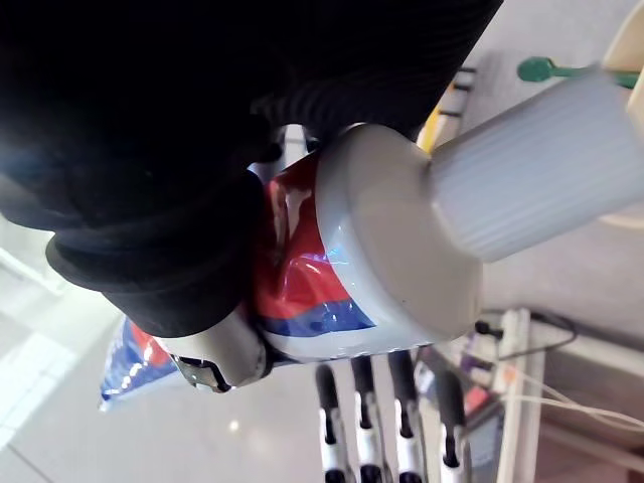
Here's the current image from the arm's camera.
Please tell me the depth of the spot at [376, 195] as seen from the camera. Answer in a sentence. Seen from the camera, the spot at [376, 195] lies at a depth of 0.065 metres.
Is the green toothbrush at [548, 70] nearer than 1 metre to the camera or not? Yes
